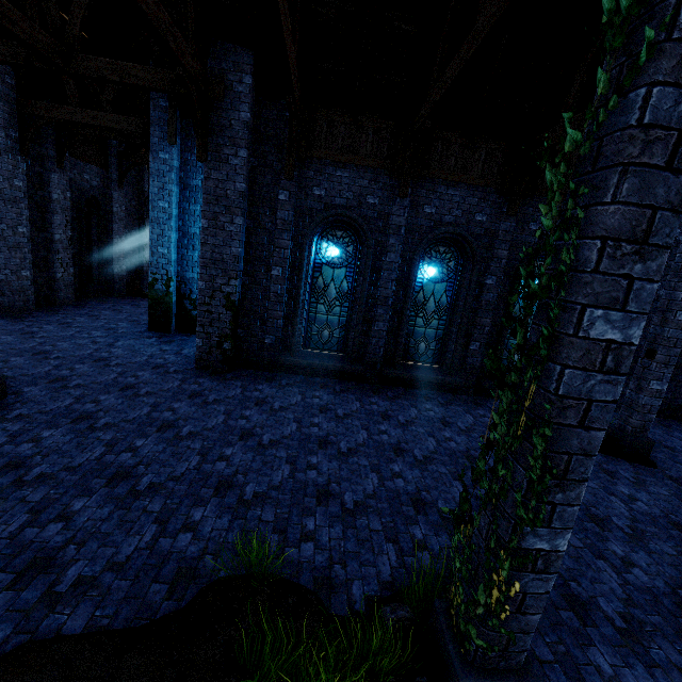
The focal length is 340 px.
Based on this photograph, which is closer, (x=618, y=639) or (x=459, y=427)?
(x=618, y=639)

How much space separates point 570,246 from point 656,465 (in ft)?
29.1

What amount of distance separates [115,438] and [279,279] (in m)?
5.33

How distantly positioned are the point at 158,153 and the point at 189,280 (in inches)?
160

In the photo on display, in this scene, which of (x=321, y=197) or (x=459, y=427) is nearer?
(x=459, y=427)

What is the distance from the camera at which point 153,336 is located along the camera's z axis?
11922 mm

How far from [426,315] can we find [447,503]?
19.5 ft

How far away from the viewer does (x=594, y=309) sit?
207 centimetres

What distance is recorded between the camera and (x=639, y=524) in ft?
18.5

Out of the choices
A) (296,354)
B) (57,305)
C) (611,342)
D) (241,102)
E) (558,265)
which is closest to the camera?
(611,342)

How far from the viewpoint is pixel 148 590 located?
3477 mm

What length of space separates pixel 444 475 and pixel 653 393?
5554 mm

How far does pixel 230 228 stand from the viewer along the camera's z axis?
8.59 m

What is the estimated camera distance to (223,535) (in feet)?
14.0

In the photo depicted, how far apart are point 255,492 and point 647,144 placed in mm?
5485

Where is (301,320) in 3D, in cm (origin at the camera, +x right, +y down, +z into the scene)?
(-114, -59, 969)

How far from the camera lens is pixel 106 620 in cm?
316

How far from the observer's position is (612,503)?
20.0 ft

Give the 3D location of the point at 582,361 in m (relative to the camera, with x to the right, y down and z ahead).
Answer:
(1.52, 0.13, 2.15)

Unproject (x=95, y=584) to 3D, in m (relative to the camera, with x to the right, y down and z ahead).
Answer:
(-2.49, 2.47, 3.46)

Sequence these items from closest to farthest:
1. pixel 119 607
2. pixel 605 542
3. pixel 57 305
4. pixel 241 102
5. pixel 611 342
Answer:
pixel 611 342 → pixel 119 607 → pixel 605 542 → pixel 241 102 → pixel 57 305

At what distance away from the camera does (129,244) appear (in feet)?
61.6

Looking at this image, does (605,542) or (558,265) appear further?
(605,542)
